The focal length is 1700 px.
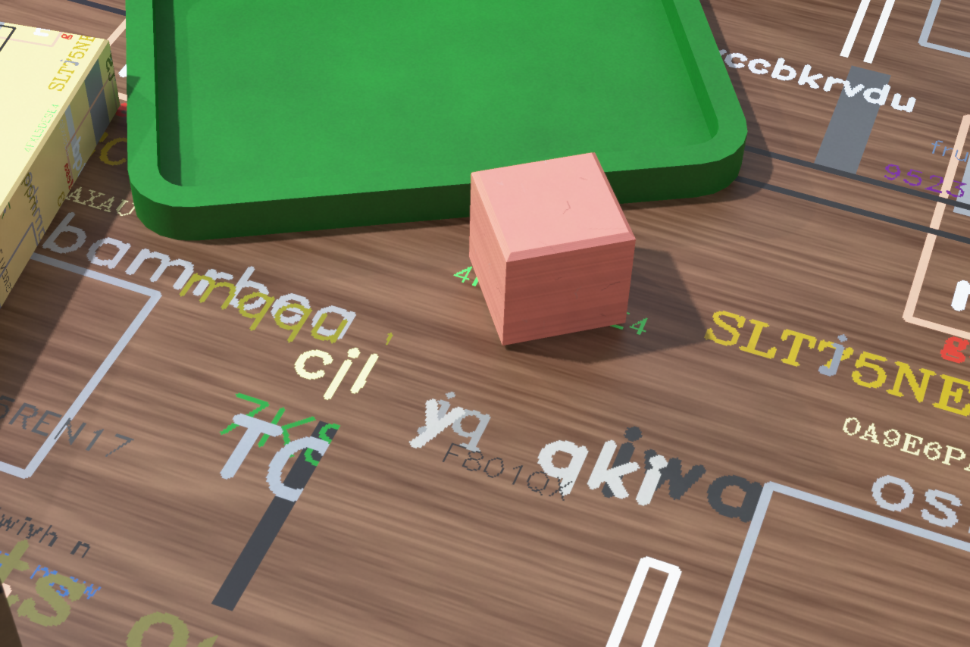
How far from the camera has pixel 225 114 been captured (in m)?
0.435

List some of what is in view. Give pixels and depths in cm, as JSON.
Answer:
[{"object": "block", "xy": [550, 248], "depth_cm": 36.8}]

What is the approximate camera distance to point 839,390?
1.248 ft

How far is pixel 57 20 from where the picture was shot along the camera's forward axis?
46.5cm

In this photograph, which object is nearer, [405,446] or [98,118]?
[405,446]

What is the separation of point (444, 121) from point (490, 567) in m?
0.136

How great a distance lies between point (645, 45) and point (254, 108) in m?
0.107

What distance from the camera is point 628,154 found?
416 mm

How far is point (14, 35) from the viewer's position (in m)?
0.424

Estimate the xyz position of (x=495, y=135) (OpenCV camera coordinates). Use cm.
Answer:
(0.3, -4.8, 43.2)

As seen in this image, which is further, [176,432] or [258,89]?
[258,89]

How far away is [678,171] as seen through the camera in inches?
16.35

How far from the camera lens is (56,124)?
1.320 ft

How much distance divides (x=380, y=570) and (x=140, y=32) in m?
0.175

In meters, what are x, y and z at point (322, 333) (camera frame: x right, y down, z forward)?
(-0.037, 0.002, 0.388)

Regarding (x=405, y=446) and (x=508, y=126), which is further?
(x=508, y=126)

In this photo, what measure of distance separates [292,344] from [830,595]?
0.131 m

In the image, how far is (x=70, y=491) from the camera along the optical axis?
0.356 m
